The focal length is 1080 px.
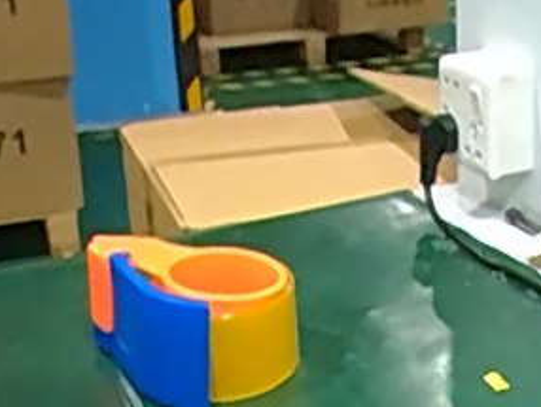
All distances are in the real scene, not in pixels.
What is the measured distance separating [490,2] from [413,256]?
0.241 m

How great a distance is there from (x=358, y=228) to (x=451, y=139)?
0.109 meters

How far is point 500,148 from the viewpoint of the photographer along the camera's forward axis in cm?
86.5

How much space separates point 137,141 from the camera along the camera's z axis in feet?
4.208

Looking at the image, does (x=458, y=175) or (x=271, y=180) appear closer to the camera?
(x=458, y=175)

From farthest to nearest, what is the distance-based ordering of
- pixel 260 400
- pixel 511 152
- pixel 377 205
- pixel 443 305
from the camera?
pixel 377 205, pixel 511 152, pixel 443 305, pixel 260 400

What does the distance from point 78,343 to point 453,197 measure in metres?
0.381

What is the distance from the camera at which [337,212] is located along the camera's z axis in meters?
0.945

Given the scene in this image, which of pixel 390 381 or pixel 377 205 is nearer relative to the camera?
pixel 390 381

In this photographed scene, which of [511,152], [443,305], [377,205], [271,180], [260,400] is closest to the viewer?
[260,400]

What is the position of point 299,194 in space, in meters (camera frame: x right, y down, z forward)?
(0.030, -0.010, 1.104)

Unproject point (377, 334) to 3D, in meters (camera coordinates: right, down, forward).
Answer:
(0.074, 0.091, 0.752)

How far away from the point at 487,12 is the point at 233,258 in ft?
1.201

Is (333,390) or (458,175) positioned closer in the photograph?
(333,390)

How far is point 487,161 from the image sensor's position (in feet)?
2.854

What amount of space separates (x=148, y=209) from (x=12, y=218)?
1.609 metres

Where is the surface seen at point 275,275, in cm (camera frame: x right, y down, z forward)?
(0.3, 4.6, 70.2)

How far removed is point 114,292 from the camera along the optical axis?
0.716m

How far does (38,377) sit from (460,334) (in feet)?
0.917

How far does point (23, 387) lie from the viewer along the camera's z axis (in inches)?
28.40

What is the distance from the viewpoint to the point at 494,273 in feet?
2.672

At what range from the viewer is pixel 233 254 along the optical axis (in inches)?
28.01

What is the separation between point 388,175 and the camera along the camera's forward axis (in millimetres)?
1133
